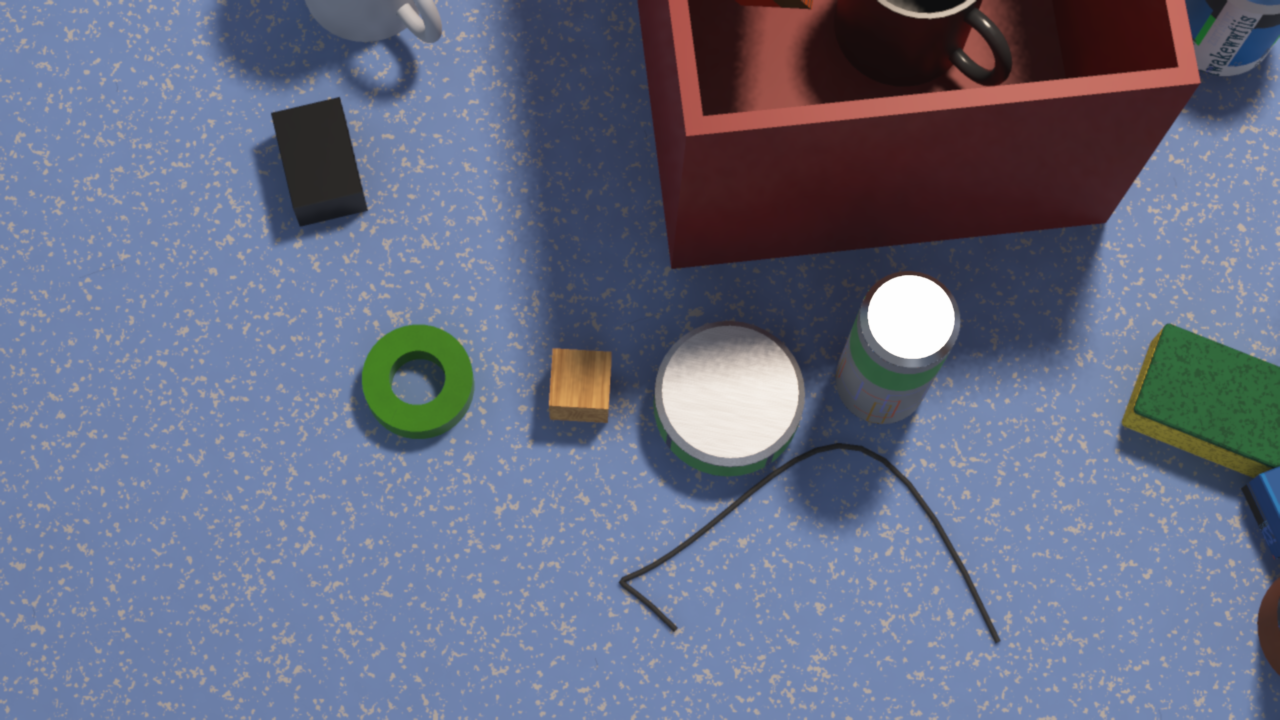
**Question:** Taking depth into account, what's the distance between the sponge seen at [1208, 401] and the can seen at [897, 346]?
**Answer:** roughly 21cm

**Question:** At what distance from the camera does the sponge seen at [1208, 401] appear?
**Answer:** roughly 130cm

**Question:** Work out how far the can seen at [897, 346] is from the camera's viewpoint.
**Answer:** roughly 121cm

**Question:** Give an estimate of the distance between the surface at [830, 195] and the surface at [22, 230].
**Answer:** roughly 48cm

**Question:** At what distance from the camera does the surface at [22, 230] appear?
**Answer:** roughly 136cm

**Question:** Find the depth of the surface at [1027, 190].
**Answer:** roughly 129cm

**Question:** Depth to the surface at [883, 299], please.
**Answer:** roughly 121cm

